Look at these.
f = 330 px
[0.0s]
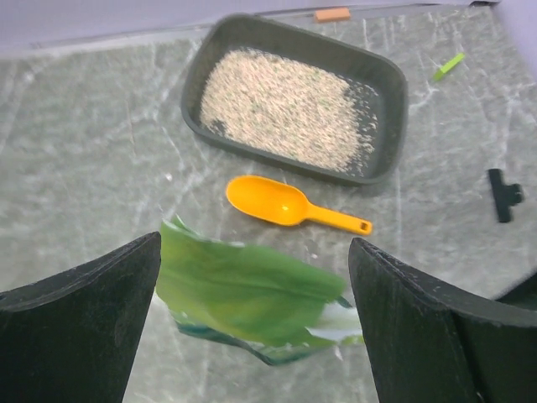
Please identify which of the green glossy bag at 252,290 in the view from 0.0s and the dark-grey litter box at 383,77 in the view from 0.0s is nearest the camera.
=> green glossy bag
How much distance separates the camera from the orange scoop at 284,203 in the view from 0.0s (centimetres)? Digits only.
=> 50.4
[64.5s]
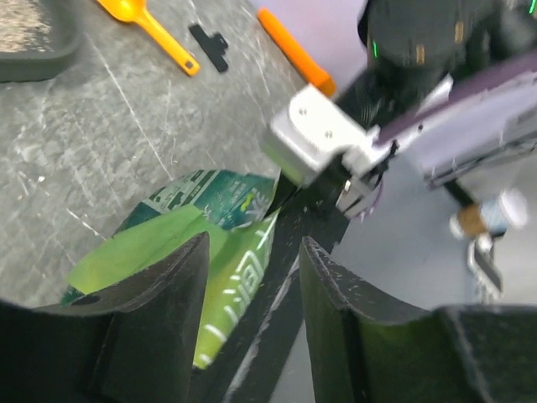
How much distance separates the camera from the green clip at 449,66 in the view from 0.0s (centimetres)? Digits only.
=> 64.7
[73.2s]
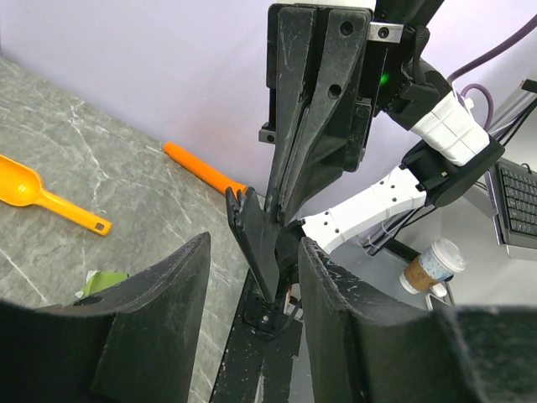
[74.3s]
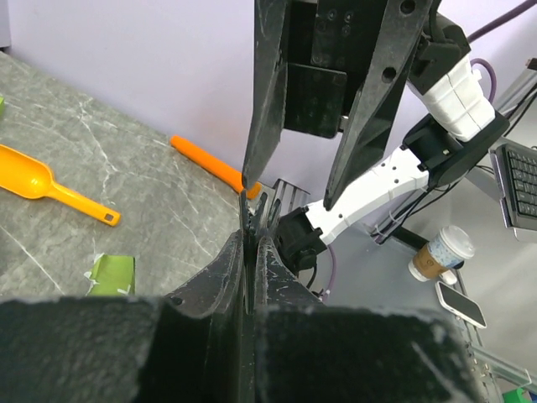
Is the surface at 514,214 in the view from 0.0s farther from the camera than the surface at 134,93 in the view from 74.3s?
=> no
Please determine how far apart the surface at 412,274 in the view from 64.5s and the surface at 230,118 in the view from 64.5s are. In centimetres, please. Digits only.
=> 46.6
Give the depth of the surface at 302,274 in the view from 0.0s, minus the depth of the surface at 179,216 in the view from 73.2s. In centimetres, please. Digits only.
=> -44.1
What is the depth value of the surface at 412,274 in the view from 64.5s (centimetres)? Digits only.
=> 65.7
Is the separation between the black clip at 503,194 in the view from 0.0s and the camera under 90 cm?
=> yes
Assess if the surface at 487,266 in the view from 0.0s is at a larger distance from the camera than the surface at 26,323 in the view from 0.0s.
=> yes
